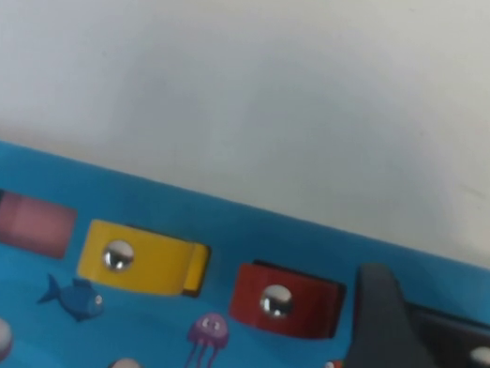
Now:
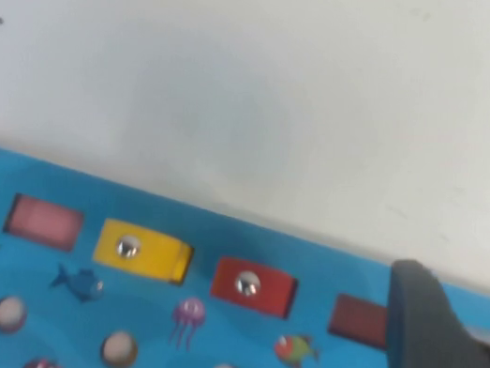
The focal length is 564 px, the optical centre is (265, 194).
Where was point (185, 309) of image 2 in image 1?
[204, 327]
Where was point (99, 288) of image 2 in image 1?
[98, 303]
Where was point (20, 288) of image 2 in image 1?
[4, 306]
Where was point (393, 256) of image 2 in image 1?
[471, 253]
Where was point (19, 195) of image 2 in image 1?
[0, 192]
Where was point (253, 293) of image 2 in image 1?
[286, 312]
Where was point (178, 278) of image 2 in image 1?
[193, 287]
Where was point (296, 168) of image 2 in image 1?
[339, 144]
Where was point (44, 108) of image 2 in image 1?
[29, 85]
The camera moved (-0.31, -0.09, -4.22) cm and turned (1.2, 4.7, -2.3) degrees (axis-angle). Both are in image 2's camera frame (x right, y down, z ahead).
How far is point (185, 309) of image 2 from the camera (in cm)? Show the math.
In image 1: (204, 327)
Lens distortion: small
Without the rotation = (204, 327) rotated by (-1.2, -4.7, 2.3) degrees = (151, 338)
Disparity in x = 151 - 185 = -34 px
Pixels from centre = 151 - 265 = -114 px
Depth = (focal length · move right - pixels from centre · move ahead) / disparity = (564 · (-0.31) - (-114) · (-4.22)) / (-34) = (-174.84 - 481.08) / (-34) = -655.92 / (-34) = 19.3 cm
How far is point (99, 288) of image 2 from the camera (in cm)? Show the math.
In image 1: (98, 303)
Lens distortion: small
Without the rotation = (98, 303) rotated by (-1.2, -4.7, 2.3) degrees = (41, 311)
Disparity in x = 41 - 99 = -58 px
Pixels from centre = 41 - 265 = -224 px
Depth = (focal length · move right - pixels from centre · move ahead) / disparity = (564 · (-0.31) - (-224) · (-4.22)) / (-58) = (-174.84 - 945.28) / (-58) = -1120.12 / (-58) = 19.3 cm
